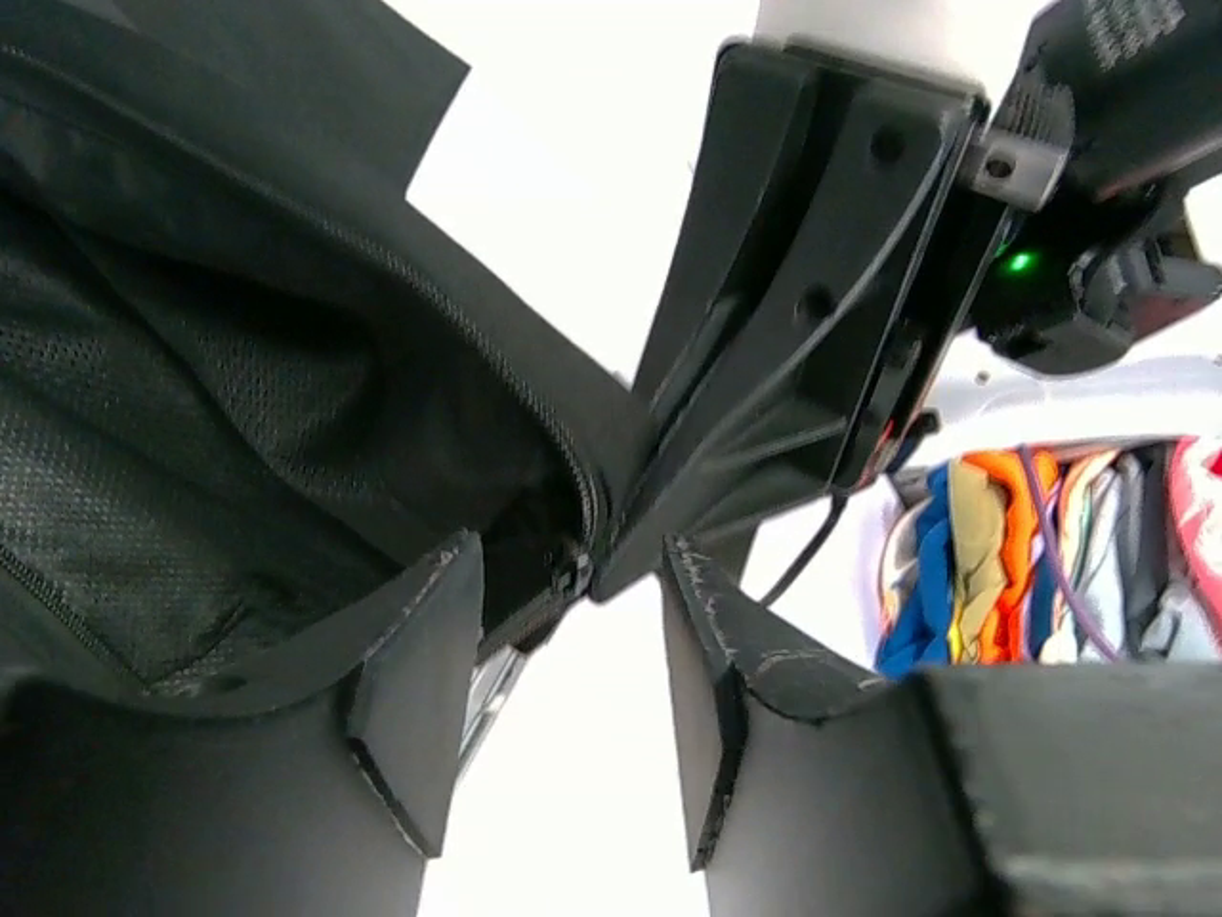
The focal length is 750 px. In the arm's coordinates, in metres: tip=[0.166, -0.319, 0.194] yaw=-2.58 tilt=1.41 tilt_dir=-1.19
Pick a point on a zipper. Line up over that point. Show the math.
Zipper: pixel (568, 568)
Going straight down, the gripper lands at: (212, 659)
Offset right in the image ≈ 0.011 m
Offset up in the image ≈ 0.001 m
Image right, in the arm's axes = (cos(yaw), sin(yaw)) = (cos(-2.58), sin(-2.58)) = (-0.846, -0.533)
Image up, in the arm's axes = (-sin(yaw), cos(yaw)) = (0.533, -0.846)
Move = offset right × image right + offset up × image up = 0.011 × (-0.846, -0.533) + 0.001 × (0.533, -0.846) = (-0.009, -0.007) m
Goal = tip + move = (0.166, -0.319) + (-0.009, -0.007) = (0.157, -0.326) m
Length of the move = √((-0.009)² + (-0.007)²) = 0.011 m
Lined up to begin with (within 0.02 m)? 0.011 < 0.02, so yes
